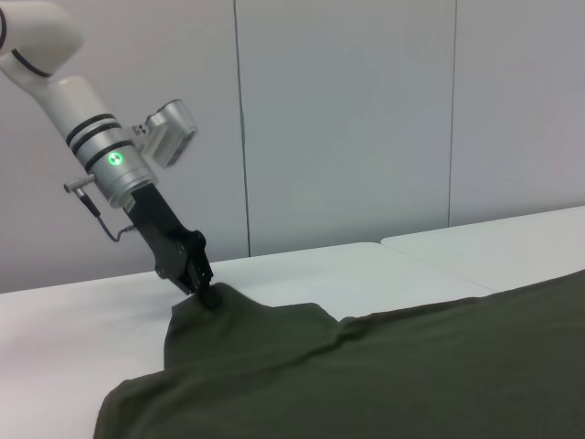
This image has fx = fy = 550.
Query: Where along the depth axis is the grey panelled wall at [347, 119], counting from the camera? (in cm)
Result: It's roughly 92.0 centimeters from the lens.
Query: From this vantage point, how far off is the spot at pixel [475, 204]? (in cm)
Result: The spot at pixel [475, 204] sits about 104.1 centimeters away.
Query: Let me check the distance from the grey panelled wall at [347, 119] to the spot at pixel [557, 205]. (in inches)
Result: Around 19.0 inches, point to point.
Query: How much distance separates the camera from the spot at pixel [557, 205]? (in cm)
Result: About 109.9 centimeters from the camera.
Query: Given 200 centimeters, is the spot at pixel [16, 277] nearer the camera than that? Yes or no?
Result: Yes
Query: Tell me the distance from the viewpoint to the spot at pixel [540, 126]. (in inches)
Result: Roughly 41.3 inches.
